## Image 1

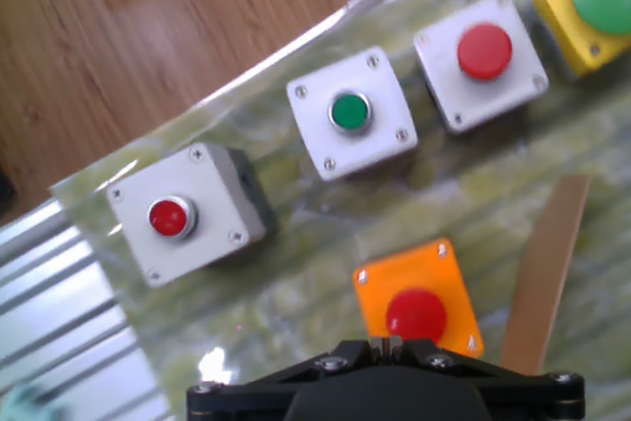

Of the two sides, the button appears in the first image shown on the right.
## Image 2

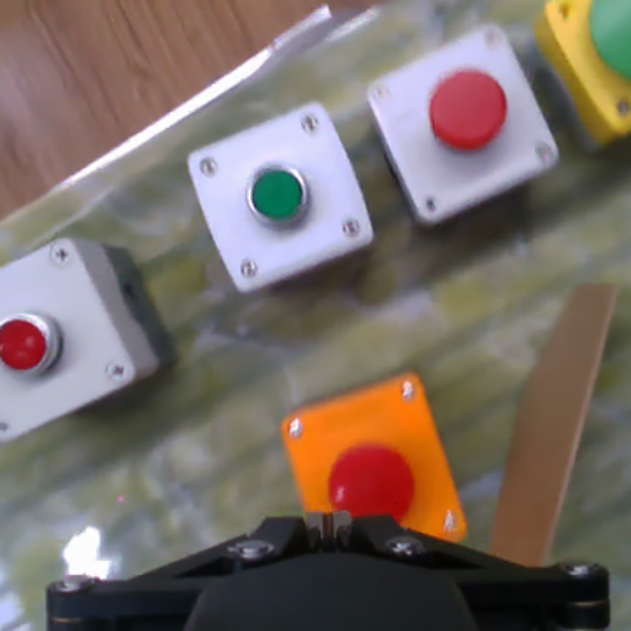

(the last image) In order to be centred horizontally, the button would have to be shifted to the left.
